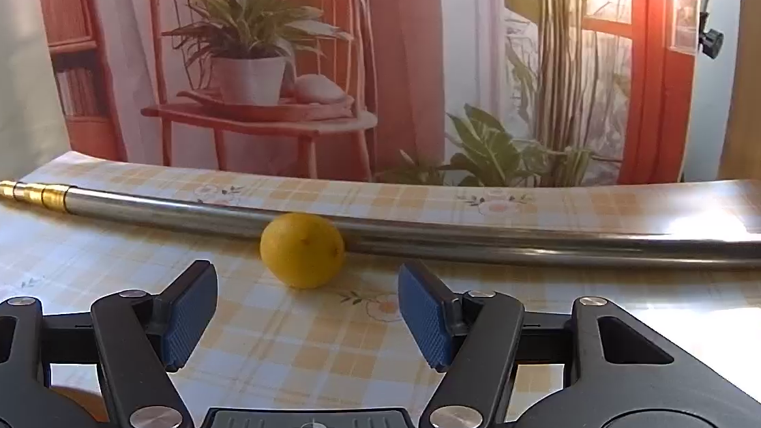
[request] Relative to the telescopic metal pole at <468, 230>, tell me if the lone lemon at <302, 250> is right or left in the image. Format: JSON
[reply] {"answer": "left"}
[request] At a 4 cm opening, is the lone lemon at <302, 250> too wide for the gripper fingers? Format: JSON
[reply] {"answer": true}
